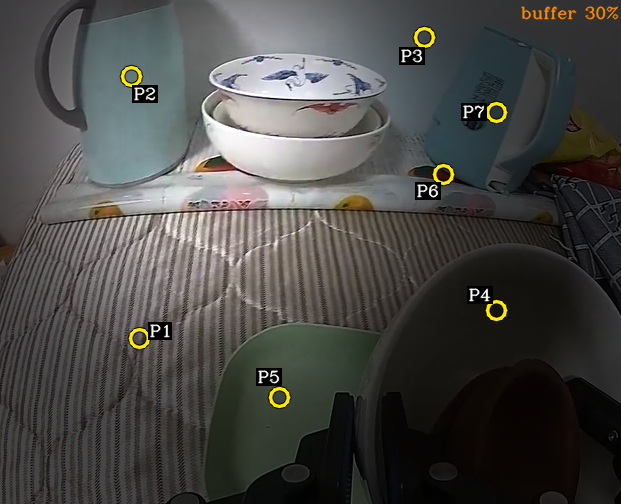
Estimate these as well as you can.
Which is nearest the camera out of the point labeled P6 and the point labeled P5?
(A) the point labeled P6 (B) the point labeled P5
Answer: (B) the point labeled P5
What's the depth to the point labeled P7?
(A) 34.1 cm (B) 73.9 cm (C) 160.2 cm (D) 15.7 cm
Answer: (A) 34.1 cm
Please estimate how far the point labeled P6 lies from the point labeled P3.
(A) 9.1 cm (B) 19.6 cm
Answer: (B) 19.6 cm
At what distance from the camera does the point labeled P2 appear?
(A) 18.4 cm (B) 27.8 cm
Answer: (B) 27.8 cm
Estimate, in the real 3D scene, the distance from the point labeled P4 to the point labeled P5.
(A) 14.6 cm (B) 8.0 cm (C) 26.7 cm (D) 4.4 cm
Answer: (A) 14.6 cm
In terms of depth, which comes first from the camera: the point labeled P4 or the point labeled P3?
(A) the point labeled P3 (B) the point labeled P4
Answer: (B) the point labeled P4
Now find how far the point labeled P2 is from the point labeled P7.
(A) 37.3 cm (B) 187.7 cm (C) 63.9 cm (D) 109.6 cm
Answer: (A) 37.3 cm
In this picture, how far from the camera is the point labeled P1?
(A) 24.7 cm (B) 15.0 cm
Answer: (A) 24.7 cm
